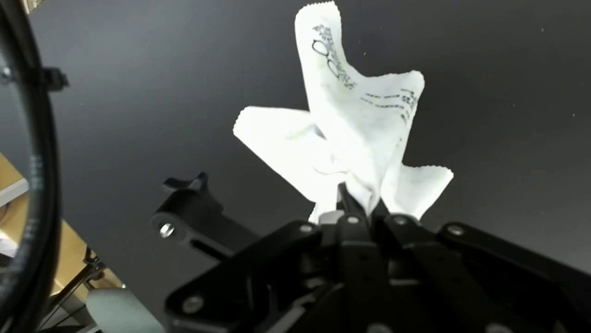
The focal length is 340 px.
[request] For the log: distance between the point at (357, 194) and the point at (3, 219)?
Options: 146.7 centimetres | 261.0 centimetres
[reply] 146.7 centimetres
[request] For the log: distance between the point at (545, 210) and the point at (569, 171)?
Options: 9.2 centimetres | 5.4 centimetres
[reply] 5.4 centimetres
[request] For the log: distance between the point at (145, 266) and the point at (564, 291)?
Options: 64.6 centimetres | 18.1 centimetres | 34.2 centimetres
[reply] 64.6 centimetres
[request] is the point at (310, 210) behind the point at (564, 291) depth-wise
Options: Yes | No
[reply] Yes
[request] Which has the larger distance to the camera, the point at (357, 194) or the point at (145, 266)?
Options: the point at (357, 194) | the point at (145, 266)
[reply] the point at (145, 266)
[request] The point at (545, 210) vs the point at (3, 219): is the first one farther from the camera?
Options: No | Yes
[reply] No
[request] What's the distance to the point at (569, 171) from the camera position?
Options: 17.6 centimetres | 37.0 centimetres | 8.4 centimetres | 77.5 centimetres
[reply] 37.0 centimetres
